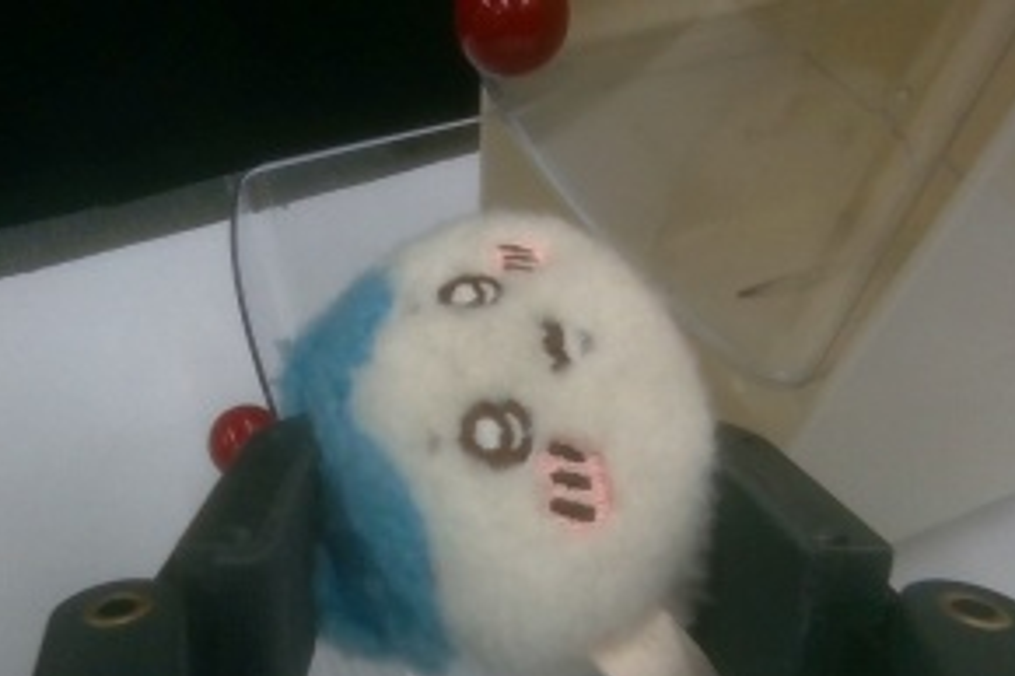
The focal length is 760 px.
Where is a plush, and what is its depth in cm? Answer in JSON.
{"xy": [516, 488], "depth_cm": 7.2}
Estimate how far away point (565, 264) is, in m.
0.086
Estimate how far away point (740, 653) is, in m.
0.075
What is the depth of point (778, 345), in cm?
11.4
